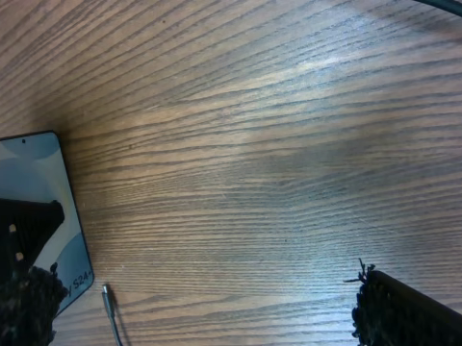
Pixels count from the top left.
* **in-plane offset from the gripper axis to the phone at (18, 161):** Left: 148 mm, down: 20 mm
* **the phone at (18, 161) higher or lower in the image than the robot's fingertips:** Higher
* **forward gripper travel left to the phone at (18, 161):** 145 mm
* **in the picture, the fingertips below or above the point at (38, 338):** Above
